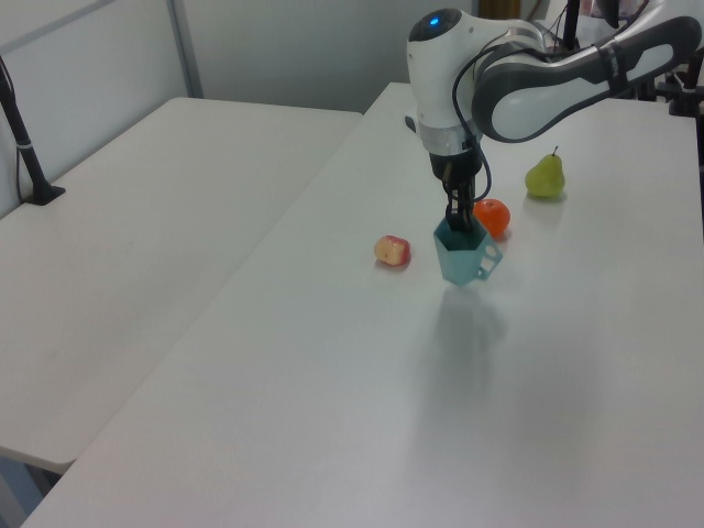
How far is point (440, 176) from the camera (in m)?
0.983
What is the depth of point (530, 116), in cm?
78.3
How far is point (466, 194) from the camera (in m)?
1.012
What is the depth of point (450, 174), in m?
0.969
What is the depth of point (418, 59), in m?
0.847
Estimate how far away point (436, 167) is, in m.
0.979
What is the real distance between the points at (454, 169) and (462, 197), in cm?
5.2
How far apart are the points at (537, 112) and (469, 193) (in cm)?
24.1
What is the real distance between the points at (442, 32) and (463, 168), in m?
0.209
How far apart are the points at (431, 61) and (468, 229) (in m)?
0.314
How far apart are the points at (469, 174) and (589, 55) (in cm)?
25.6
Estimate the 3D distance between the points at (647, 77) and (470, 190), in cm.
30.4
